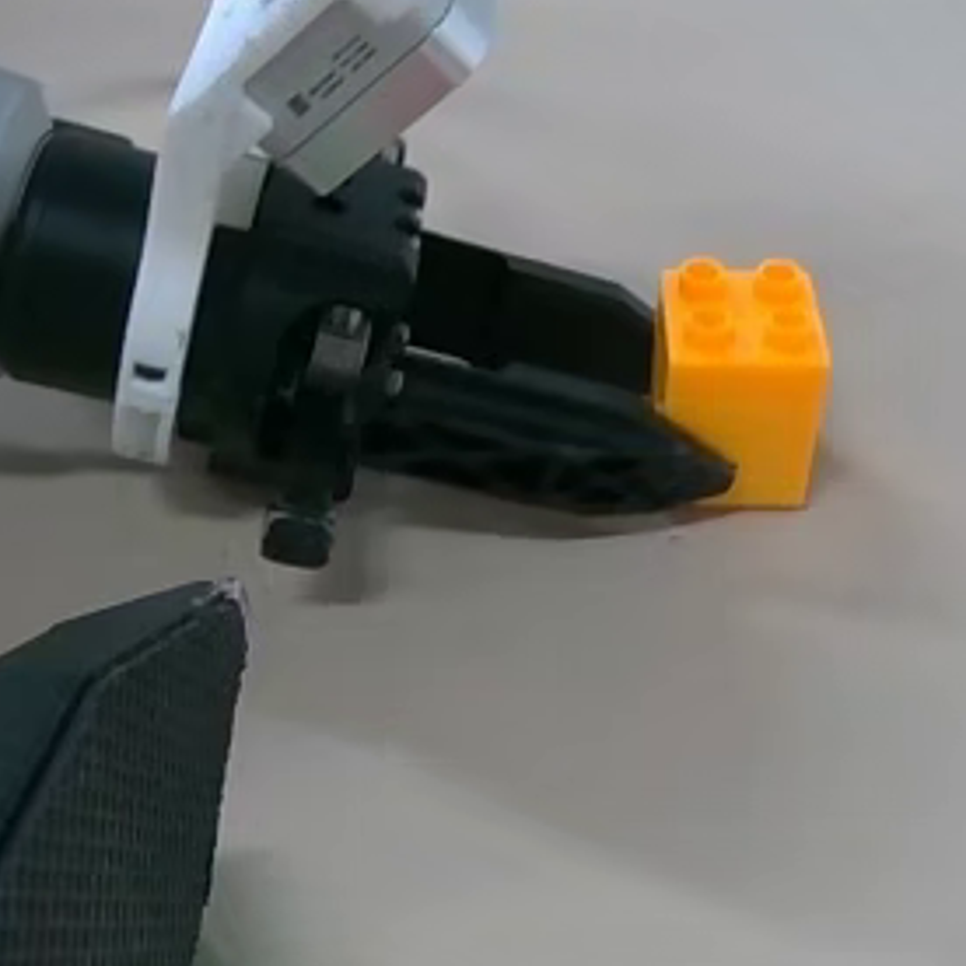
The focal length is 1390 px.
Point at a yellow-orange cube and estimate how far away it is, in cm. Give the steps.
Pixel: (743, 362)
Opposite edges: (743, 271), (743, 505)
Apparent size = 505 − 271 = 234 px
Real size ≈ 4.7 cm
Distance from the camera = focal length × real size ÷ apparent size = 1390 × 4.7 ÷ 234 = 27.9 cm
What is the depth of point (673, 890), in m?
0.223
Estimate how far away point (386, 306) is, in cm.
23.1
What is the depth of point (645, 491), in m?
0.265
